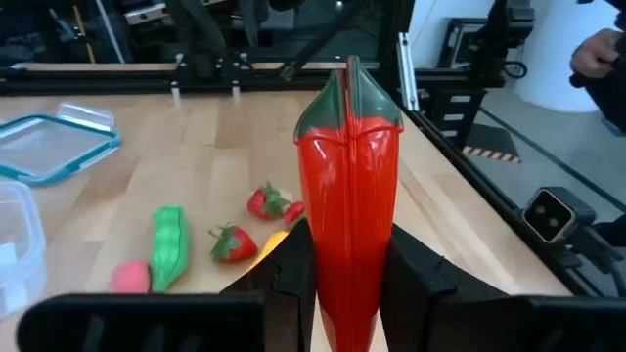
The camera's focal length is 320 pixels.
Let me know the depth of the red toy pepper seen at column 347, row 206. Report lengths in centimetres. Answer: 8.1
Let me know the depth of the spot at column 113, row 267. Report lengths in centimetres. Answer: 27.6
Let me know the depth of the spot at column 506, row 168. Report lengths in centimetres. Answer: 188.5
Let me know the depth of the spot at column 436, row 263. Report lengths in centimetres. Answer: 7.2
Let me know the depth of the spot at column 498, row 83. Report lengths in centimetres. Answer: 69.9
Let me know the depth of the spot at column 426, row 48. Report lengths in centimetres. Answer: 315.3
